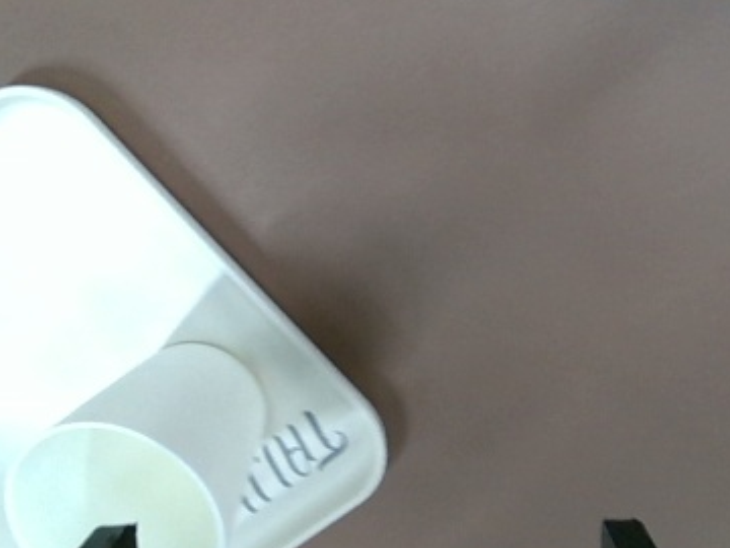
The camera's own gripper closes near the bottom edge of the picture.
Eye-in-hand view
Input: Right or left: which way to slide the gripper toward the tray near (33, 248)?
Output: Left.
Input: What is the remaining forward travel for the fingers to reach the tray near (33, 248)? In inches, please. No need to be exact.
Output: 7 in.
